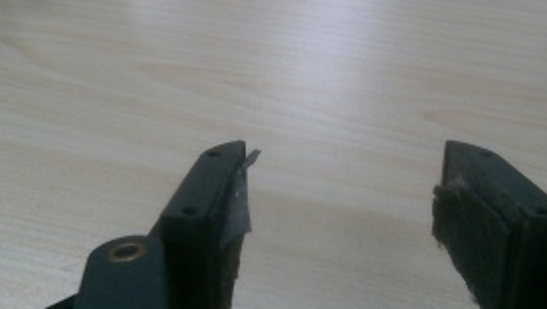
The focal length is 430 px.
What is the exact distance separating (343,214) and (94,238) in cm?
9.0

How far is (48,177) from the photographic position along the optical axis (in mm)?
178

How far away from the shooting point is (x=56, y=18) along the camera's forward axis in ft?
0.859

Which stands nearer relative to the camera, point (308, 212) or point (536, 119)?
point (308, 212)

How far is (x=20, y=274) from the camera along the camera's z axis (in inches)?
5.86

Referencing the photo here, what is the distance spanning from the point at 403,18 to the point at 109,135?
184 millimetres

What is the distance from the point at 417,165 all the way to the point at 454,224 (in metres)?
0.089

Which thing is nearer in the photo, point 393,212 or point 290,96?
point 393,212

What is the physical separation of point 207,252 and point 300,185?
4.07 inches

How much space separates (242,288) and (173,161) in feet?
0.213

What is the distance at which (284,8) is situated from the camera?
26.9 centimetres

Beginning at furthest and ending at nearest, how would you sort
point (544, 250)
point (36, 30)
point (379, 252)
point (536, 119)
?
point (36, 30), point (536, 119), point (379, 252), point (544, 250)

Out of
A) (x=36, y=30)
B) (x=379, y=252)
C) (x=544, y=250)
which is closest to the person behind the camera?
(x=544, y=250)

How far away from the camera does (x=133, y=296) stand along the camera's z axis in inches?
2.32

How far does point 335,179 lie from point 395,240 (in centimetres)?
3.5

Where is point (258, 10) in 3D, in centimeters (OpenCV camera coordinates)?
(-0.9, -9.0, 26.8)

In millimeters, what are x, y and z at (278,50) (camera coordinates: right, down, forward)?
(3, -58, 238)

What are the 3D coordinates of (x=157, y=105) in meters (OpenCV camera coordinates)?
(-0.054, -0.023, 0.207)

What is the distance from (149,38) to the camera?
247 millimetres

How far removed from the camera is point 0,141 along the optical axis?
0.192m

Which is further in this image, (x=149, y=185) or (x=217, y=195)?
(x=149, y=185)

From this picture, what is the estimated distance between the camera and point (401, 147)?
186mm

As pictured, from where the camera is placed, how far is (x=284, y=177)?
175 mm
